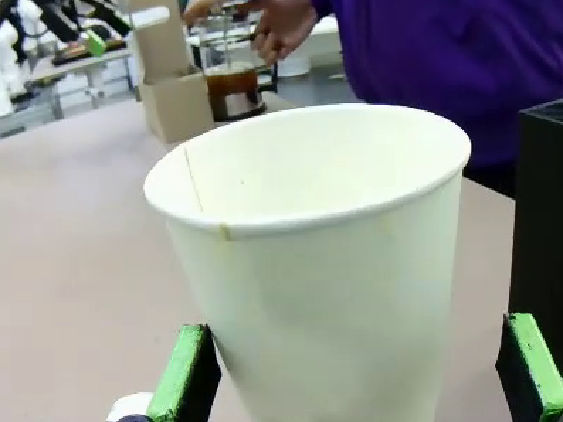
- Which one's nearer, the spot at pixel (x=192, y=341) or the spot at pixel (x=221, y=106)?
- Going with the spot at pixel (x=192, y=341).
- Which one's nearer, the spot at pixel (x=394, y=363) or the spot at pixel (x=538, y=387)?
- Going with the spot at pixel (x=538, y=387).
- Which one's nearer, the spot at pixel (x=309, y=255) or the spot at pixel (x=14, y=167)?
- Going with the spot at pixel (x=309, y=255).
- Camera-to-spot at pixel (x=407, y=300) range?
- Its depth is about 4.3 in.
